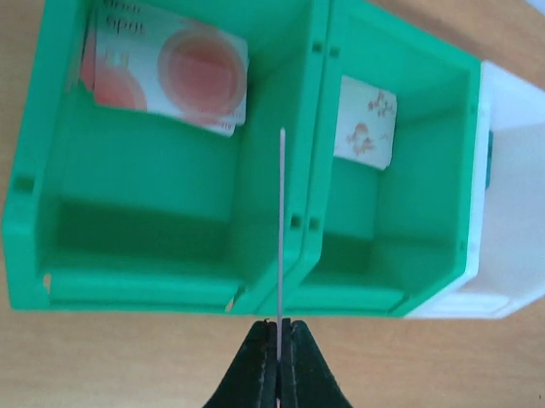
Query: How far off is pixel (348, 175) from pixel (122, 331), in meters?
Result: Approximately 0.188 m.
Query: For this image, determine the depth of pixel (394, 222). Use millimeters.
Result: Approximately 285 mm.
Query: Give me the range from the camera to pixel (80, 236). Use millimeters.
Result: Approximately 212 mm.
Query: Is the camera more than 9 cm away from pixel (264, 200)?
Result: Yes.
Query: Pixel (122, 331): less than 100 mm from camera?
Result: No.
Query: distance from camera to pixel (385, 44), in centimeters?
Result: Approximately 22.8 cm.
